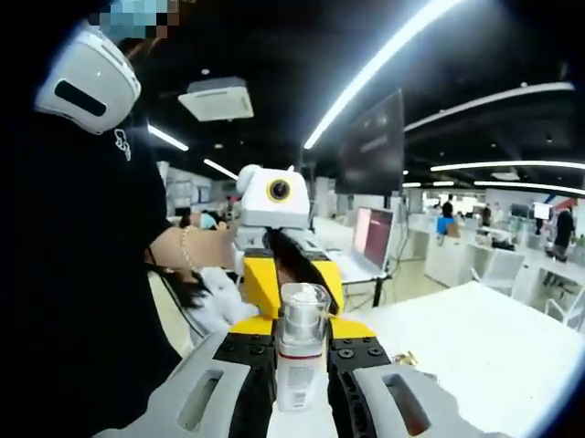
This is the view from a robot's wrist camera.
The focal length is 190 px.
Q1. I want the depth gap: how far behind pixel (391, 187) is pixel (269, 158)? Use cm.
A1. approximately 453 centimeters

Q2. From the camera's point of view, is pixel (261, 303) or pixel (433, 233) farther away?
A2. pixel (433, 233)

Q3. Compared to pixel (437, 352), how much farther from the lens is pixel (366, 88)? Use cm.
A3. approximately 176 centimeters

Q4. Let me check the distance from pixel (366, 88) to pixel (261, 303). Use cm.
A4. approximately 301 centimeters

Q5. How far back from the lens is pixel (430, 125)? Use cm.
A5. approximately 267 centimeters

